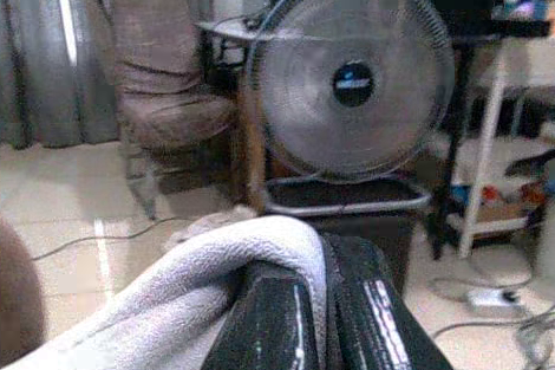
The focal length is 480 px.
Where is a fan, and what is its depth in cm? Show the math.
Location: (351, 69)
Opposite edges: (270, 15), (426, 135)
Size in pixels = √((426 − 270)² + (135 − 15)²) = 197 px
Physical size ≈ 43.8 cm
Distance = focal length × physical size ÷ size in pixels = 480 × 43.8 ÷ 197 = 106.7 cm
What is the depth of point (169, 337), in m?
0.090
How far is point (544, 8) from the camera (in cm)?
133.1
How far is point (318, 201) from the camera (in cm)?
111.5
